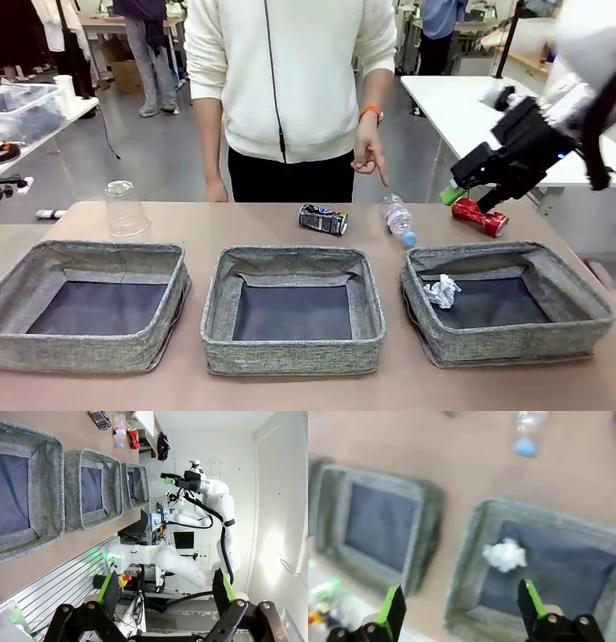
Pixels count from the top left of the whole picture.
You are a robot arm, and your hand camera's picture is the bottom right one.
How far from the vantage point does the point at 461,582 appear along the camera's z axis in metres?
0.347

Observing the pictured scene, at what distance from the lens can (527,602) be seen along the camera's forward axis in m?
0.118

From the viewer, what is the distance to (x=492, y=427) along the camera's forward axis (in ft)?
1.114

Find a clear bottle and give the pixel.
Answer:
(527, 413)

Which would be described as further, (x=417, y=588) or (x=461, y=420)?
(x=417, y=588)

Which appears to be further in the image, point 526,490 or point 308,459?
point 308,459

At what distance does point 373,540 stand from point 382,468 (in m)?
0.162

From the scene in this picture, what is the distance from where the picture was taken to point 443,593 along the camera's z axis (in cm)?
39.3

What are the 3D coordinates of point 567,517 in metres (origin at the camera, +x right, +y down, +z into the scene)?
(0.132, -0.012, 0.239)

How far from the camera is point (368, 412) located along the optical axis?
440mm

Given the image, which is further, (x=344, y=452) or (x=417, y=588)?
(x=344, y=452)

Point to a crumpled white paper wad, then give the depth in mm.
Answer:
(505, 555), 304 mm

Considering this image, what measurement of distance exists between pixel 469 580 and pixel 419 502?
0.158m

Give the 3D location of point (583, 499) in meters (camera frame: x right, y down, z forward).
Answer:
(0.196, -0.045, 0.296)

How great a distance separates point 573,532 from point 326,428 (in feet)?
2.321

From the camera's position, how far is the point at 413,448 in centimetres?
39.6

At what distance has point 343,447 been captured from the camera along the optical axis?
0.473 m

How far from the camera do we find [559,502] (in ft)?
1.018

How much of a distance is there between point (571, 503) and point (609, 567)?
12.4 centimetres
